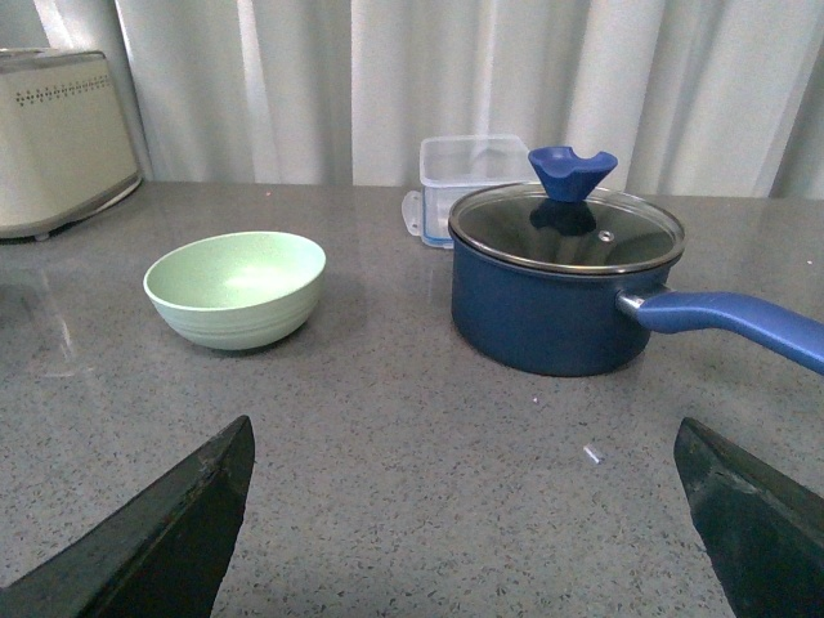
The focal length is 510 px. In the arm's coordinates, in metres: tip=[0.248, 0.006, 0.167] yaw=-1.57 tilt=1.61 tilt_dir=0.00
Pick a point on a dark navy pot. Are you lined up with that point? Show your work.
Dark navy pot: at (563, 281)
Spot straight below the gripper: below the image
Gap right in the image ≈ 0.085 m
Gap up in the image ≈ 0.216 m
Image right, in the arm's axes = (cos(yaw), sin(yaw)) = (cos(-1.57), sin(-1.57)) = (0.001, -1.000)
Image up, in the arm's axes = (-sin(yaw), cos(yaw)) = (1.000, 0.001)
Move = gap right * image right + gap up * image up = 0.085 * (0.001, -1.000) + 0.216 * (1.000, 0.001) = (0.216, -0.085) m
New position = tip + move = (0.248, 0.006) + (0.216, -0.085) = (0.464, -0.079) m
Distance to move = sqrt(0.216^2 + (-0.085)^2) = 0.232 m
Lined up (within 0.02 m)? 0.232 >= 0.02, so no
